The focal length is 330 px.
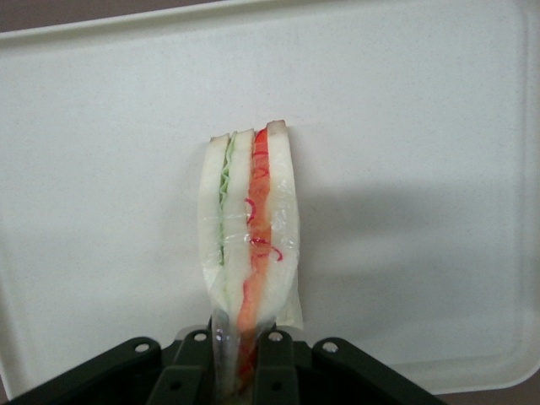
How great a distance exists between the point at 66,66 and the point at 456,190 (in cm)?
25.7

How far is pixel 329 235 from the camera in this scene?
0.216 m

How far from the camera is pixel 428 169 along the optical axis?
0.678 ft

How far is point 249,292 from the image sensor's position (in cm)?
15.0

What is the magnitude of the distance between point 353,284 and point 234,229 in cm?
10.1

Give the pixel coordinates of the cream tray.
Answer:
(406, 126)

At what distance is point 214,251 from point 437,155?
0.149m

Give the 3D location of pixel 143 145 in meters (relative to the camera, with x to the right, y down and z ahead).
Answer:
(-0.083, -0.039, 0.208)

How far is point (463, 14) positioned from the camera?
7.50 inches

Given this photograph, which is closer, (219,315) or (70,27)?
(219,315)

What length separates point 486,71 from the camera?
19.6 cm

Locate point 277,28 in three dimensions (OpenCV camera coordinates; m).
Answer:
(0.003, -0.107, 0.194)

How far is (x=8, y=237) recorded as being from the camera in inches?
8.73

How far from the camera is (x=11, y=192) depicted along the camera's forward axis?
21.6 cm

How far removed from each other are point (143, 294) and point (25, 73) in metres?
0.159

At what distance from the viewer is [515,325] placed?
0.224m

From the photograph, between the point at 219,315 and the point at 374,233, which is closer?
the point at 219,315

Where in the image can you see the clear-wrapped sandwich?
[250,224]

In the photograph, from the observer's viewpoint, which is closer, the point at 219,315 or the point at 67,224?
the point at 219,315
